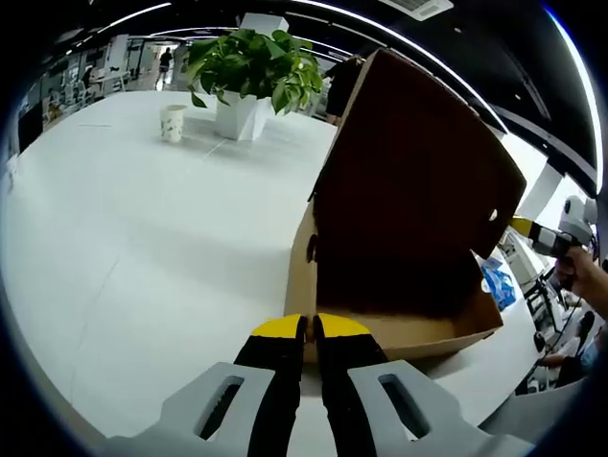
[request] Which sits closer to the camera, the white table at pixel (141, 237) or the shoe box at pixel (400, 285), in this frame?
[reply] The white table is nearer the lens.
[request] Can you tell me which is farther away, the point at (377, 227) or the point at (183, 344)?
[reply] The point at (377, 227) is more distant.
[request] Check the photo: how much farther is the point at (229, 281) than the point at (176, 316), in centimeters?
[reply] 5.0 centimeters behind.
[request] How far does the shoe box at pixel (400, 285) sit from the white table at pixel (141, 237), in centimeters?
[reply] Looks like 36.6 centimeters.
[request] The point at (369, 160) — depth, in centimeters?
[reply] Maybe 17.8 centimeters.
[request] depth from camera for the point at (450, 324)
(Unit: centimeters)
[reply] Looks like 24.0 centimeters.
